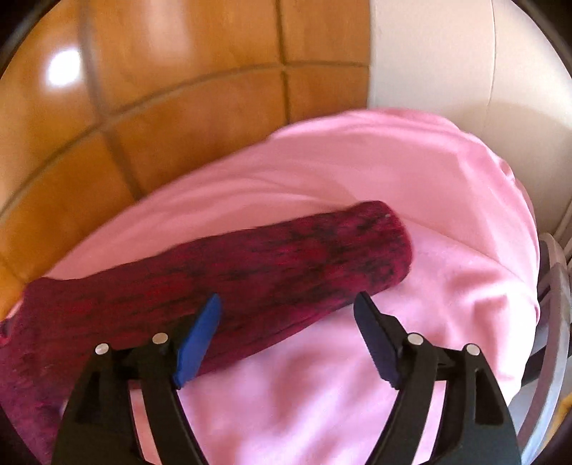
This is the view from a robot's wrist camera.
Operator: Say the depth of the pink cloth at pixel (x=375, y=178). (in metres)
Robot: 0.326 m.
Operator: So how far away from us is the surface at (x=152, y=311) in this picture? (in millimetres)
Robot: 167 mm.
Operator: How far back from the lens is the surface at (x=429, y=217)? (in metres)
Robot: 0.249 m.
